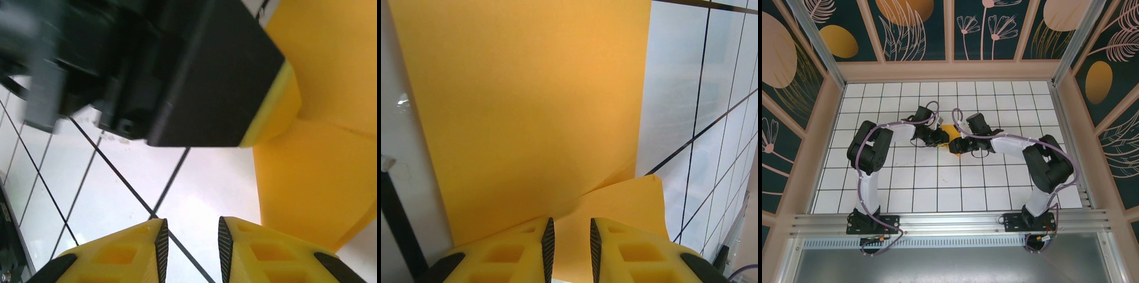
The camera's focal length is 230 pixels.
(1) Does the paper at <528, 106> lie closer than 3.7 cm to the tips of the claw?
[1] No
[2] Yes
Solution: 1
